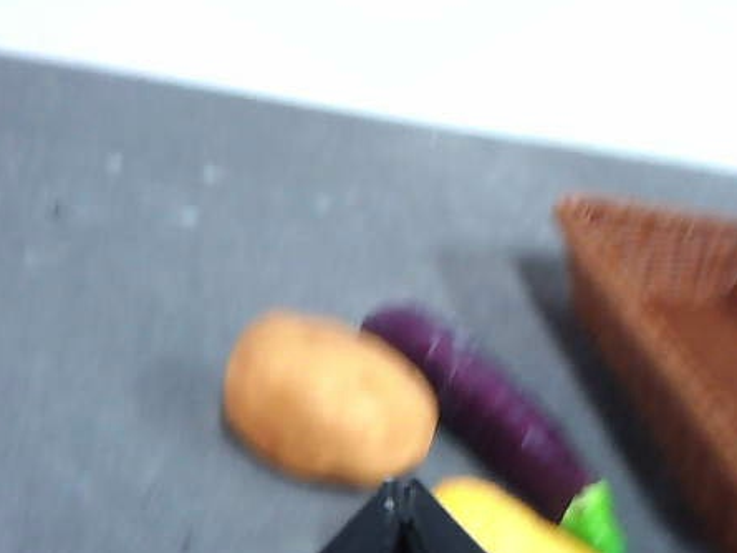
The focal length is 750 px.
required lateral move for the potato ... Left
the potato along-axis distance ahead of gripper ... 151 mm
